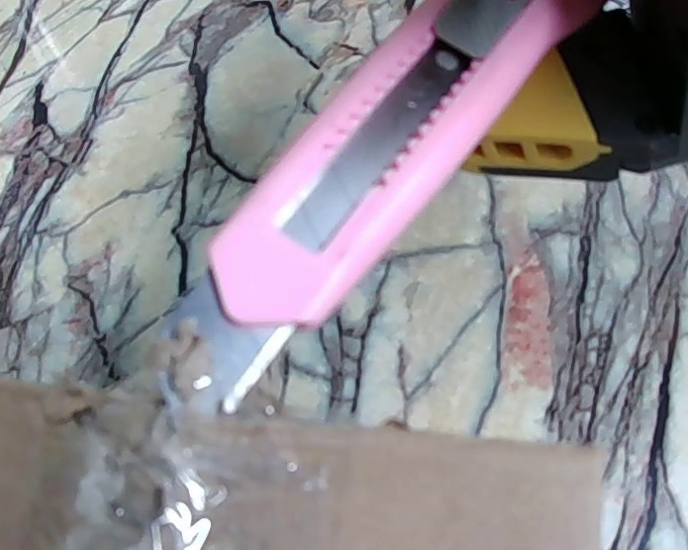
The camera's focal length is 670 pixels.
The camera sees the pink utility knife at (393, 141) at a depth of 116 millimeters.
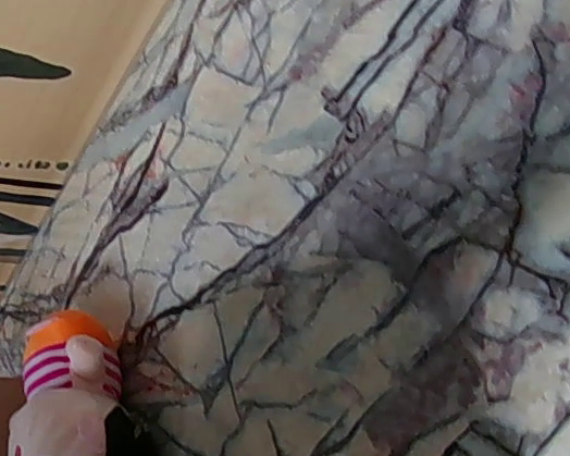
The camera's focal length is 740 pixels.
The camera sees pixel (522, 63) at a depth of 289 millimeters.
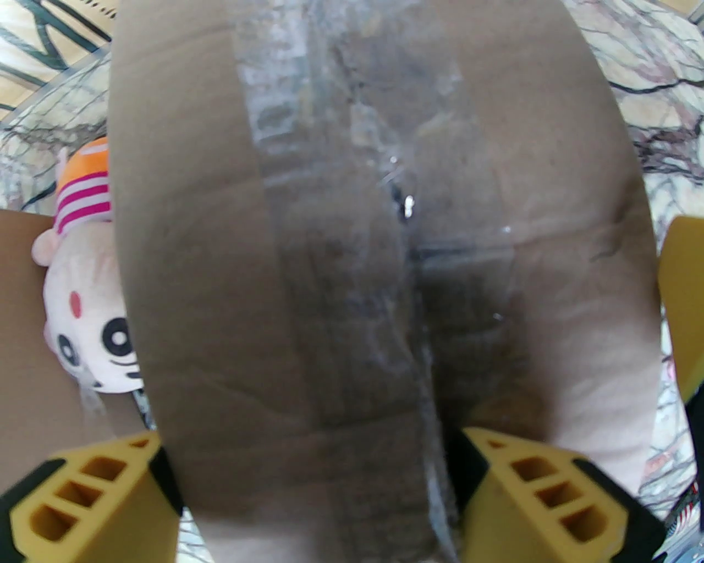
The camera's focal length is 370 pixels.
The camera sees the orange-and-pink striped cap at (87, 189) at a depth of 188 millimeters.
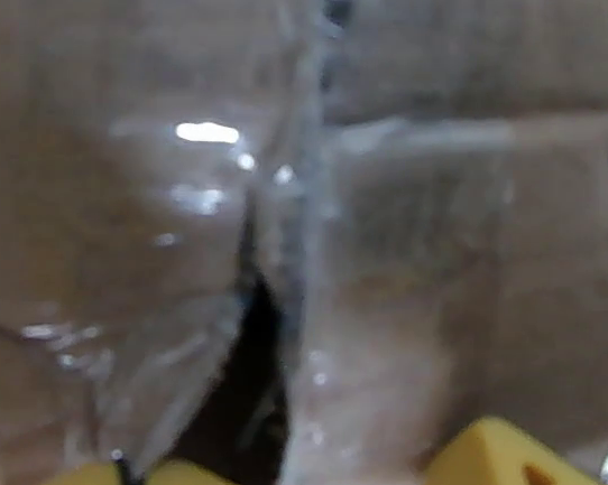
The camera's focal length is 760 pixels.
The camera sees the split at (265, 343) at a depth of 89 millimeters.
